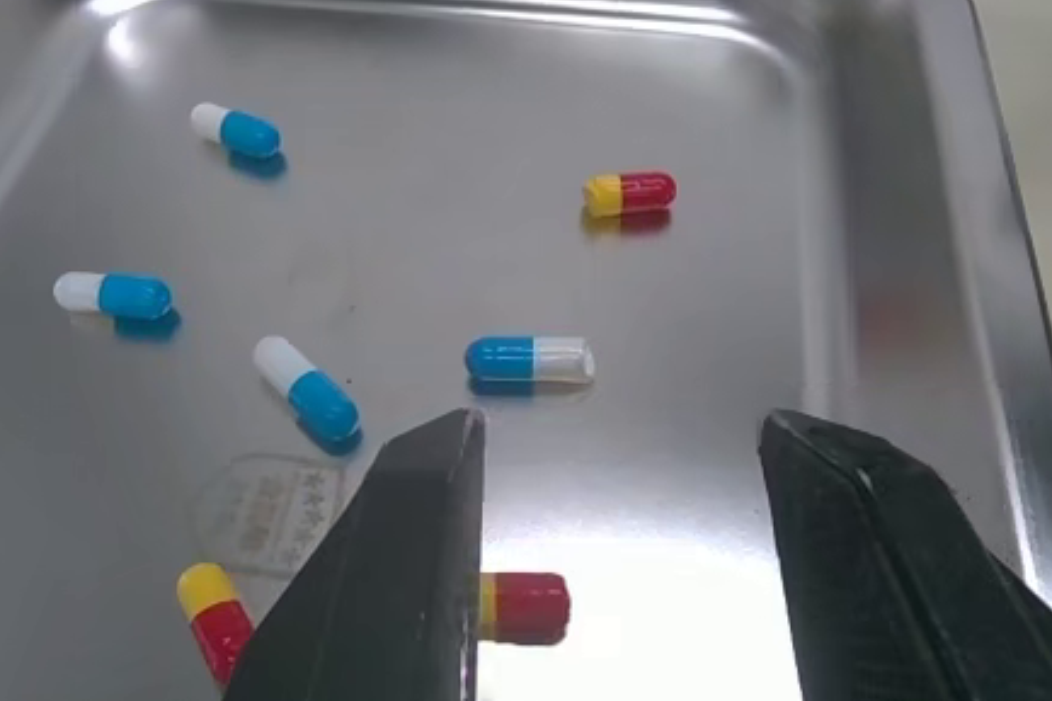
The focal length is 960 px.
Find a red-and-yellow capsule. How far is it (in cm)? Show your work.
Location: (619, 192)
Endpoints: (585, 198), (674, 187)
Apparent size = sqrt((674 - 585)**2 + (198 - 187)**2) = 90 px
Physical size ~ 1.7 cm
Distance from the camera = focal length * physical size / apparent size = 960 * 1.7 / 90 = 18.1 cm
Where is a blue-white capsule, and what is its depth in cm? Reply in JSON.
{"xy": [117, 294], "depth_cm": 16.2}
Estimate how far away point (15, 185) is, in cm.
18.4
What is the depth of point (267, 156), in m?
0.190
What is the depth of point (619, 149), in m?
0.192
